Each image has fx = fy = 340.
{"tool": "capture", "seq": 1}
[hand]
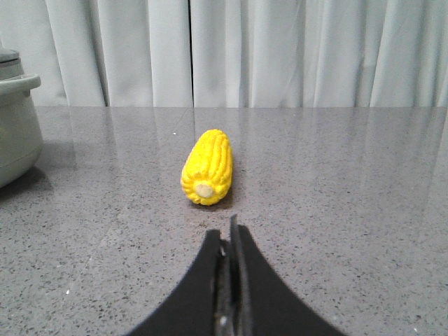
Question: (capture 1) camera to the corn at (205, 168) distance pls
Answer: 33.6 cm.

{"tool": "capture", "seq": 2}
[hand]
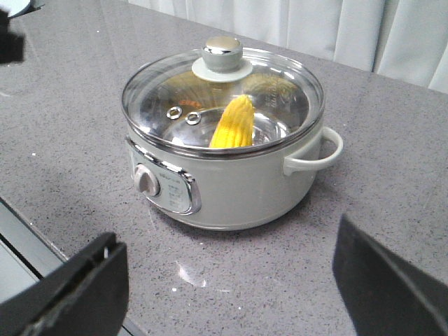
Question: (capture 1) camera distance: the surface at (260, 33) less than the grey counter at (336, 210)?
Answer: no

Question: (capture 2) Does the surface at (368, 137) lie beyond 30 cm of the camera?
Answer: yes

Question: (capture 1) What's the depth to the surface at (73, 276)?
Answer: Maybe 25.7 cm.

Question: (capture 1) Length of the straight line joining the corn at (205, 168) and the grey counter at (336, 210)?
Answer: Estimated: 13.7 cm.

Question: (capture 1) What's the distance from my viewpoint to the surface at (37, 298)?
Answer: It's 23.8 cm away.

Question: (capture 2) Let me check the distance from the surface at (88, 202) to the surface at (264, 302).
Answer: Roughly 27.1 cm in a straight line.

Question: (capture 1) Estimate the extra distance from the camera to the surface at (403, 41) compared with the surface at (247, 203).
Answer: 34.8 cm more distance.

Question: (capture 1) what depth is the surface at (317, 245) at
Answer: Somewhere near 29.0 cm.

